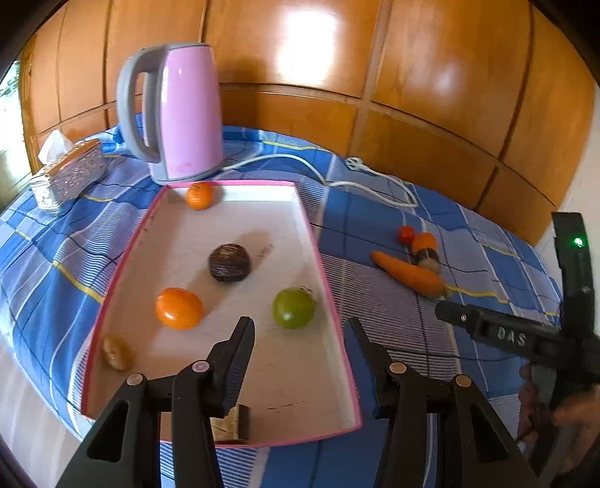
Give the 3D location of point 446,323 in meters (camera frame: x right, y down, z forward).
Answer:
(0.165, 0.070, 0.212)

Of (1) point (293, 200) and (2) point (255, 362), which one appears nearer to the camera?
(2) point (255, 362)

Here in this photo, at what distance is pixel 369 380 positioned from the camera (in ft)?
0.236

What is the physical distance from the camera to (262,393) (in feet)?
0.464

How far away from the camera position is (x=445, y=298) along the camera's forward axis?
24.3 centimetres

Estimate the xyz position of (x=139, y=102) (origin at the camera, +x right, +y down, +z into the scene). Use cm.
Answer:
(-44.5, -44.5, 41.4)

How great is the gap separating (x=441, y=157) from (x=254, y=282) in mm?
506

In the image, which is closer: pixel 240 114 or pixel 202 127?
pixel 202 127

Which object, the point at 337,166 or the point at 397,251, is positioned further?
the point at 337,166

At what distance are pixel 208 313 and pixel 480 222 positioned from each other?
0.598 meters

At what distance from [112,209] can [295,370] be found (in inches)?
13.72

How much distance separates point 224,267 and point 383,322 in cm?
15.5

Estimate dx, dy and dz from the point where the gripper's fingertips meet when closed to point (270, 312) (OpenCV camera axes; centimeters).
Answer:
(-2.3, 0.9, 6.0)

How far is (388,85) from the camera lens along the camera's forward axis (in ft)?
1.129

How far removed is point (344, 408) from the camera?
130mm

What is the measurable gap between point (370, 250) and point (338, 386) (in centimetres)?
18.3

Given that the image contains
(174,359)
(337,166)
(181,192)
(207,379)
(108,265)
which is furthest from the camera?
(337,166)

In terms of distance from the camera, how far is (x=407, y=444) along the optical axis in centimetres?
4.0

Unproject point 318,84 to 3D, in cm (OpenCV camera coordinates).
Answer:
(4.3, -36.7, 37.3)

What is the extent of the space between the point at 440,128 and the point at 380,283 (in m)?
0.417

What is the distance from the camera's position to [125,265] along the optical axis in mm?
173

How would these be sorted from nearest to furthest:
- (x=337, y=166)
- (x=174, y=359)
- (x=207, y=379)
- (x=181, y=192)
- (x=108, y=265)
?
(x=207, y=379) < (x=174, y=359) < (x=108, y=265) < (x=181, y=192) < (x=337, y=166)

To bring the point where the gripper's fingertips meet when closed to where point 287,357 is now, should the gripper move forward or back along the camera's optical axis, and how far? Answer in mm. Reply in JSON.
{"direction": "forward", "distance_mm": 34}

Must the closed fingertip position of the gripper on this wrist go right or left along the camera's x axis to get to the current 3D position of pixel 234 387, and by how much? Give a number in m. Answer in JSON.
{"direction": "left", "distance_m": 0.023}

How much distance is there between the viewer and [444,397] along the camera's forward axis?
57 millimetres

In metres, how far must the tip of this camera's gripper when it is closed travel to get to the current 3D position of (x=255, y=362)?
0.058

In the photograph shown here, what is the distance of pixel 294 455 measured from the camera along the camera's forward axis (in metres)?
0.113
